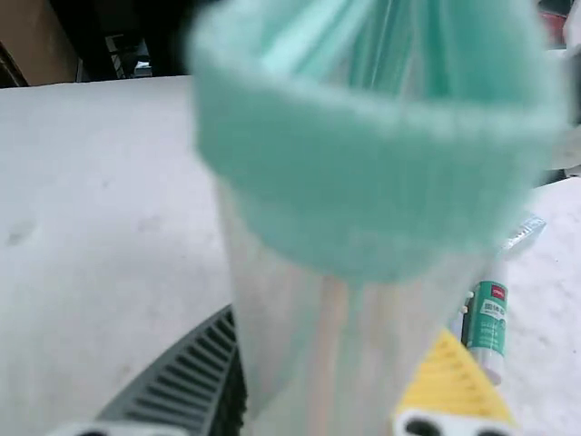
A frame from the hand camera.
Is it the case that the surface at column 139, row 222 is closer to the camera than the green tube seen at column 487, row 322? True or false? false
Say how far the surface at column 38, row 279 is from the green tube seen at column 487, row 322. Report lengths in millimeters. I get 290 millimeters.
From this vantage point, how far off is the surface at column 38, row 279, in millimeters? About 276 millimeters from the camera.
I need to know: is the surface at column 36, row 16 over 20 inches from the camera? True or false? true
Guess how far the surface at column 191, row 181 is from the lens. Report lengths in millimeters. 343 millimeters or so.
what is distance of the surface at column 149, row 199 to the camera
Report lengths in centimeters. Roughly 32.8 centimeters from the viewpoint.
